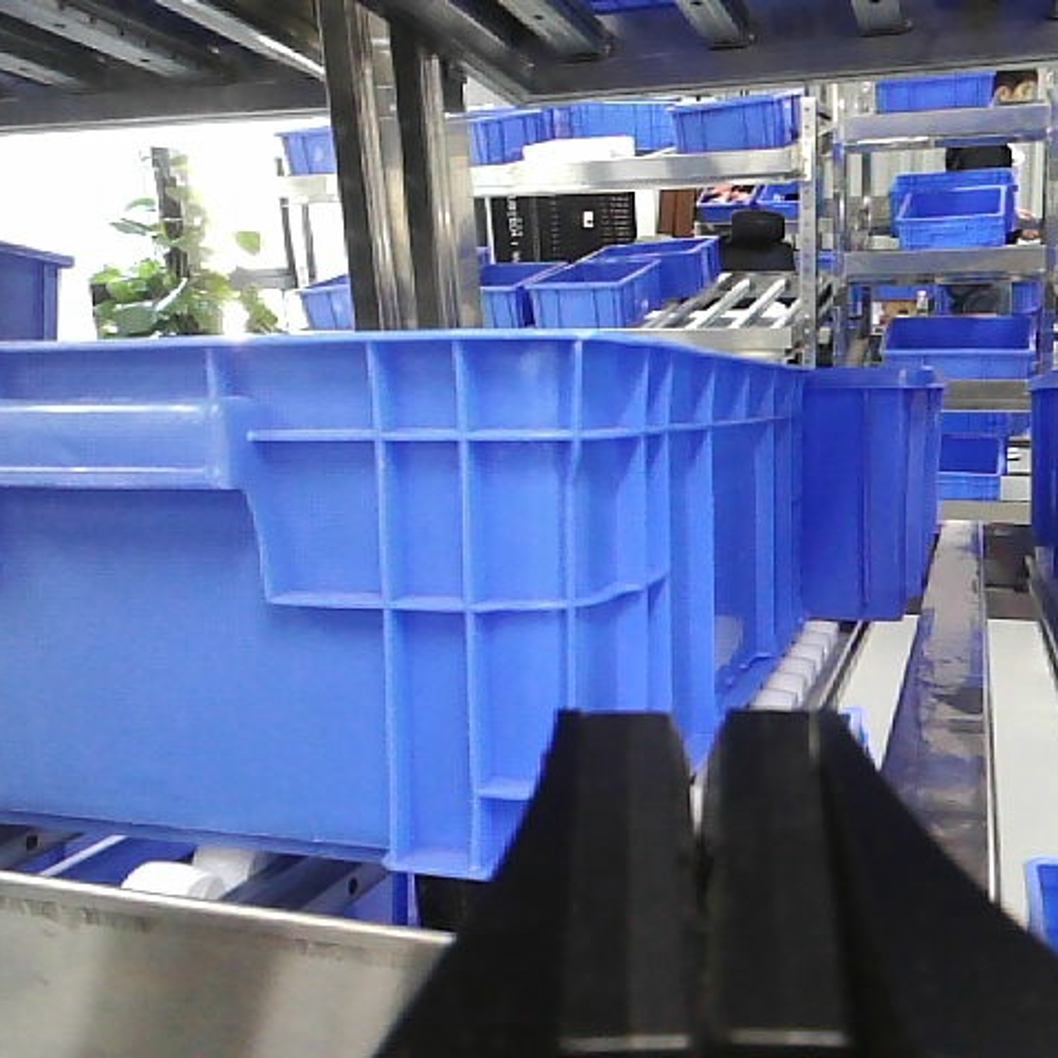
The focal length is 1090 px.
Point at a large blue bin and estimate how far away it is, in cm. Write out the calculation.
Location: (869, 417)
Edge pixels: (866, 617), (873, 368)
Span in pixels = √((873 - 866)² + (617 - 368)²) = 249 px
Physical span ≈ 16.9 cm
Depth = focal length × physical span / span in pixels = 1090 × 16.9 / 249 = 74.0 cm
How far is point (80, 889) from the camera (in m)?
0.301
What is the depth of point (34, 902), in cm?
30.1
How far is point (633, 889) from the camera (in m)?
0.084
